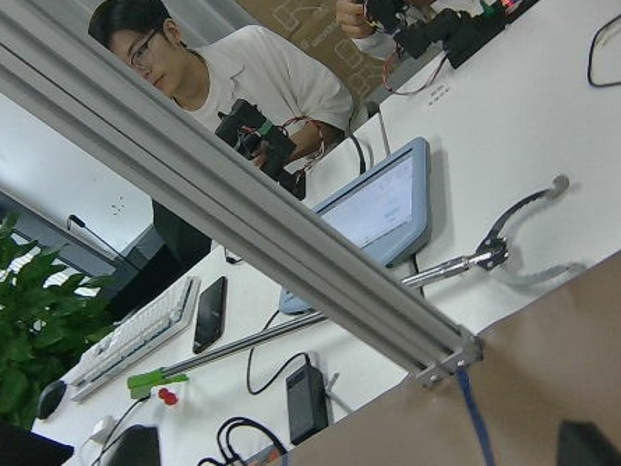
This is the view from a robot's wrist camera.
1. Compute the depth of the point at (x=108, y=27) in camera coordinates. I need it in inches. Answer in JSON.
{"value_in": 52.1}
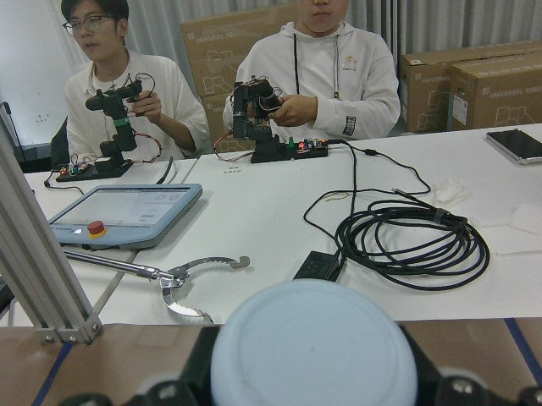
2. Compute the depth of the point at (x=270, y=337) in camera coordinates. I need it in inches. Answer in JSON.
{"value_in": 4.8}
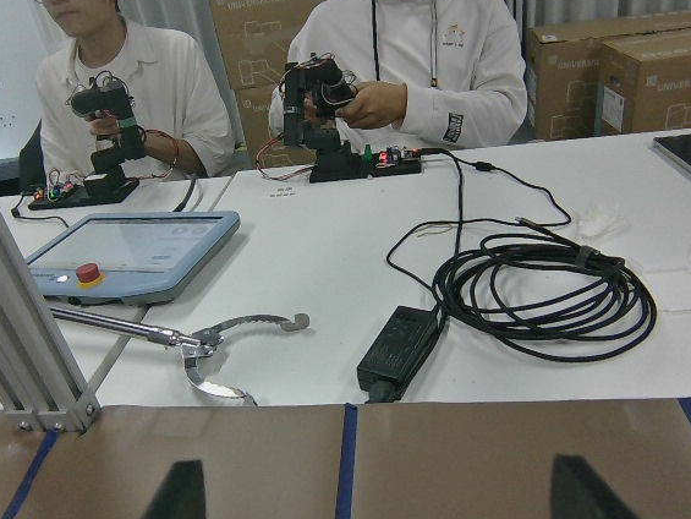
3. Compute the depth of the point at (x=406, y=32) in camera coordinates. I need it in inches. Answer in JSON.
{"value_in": 49.3}
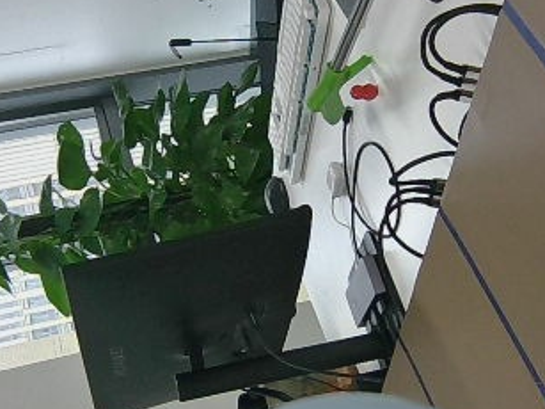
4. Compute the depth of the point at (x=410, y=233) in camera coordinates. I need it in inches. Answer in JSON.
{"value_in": 41.4}
